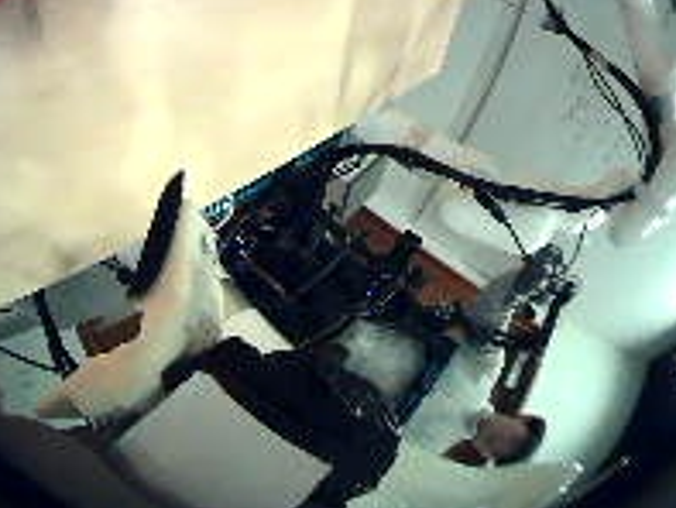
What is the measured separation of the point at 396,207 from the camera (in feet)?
6.104

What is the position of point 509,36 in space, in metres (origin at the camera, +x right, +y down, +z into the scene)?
(0.765, -0.761, 0.697)

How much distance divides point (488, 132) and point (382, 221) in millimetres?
941

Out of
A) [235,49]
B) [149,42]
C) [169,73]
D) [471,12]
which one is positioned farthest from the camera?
[471,12]

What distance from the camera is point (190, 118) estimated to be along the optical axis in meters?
0.179

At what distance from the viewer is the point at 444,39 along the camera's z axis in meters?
0.510

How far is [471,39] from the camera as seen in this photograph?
789mm

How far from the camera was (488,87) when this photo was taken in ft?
3.043

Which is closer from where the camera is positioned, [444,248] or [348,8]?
[348,8]

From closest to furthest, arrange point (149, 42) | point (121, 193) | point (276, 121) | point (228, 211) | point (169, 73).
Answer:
point (149, 42) < point (169, 73) < point (121, 193) < point (276, 121) < point (228, 211)

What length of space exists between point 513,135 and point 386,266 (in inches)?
44.04

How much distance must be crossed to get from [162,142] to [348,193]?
1.245m

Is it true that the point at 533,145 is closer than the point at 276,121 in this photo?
No

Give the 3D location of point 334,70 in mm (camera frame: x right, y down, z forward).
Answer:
(-1, -222, 269)

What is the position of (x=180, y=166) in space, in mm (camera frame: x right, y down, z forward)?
(-149, -67, 214)

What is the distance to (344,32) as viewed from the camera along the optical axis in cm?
22.7

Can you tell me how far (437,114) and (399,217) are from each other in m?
0.815

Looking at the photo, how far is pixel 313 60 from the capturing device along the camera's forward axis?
0.748ft

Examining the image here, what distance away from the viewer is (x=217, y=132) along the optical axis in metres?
0.214

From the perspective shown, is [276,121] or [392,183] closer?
[276,121]

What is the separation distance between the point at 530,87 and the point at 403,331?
1059mm

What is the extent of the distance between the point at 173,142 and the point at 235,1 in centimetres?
13.2

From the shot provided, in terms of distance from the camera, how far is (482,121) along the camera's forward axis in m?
1.076
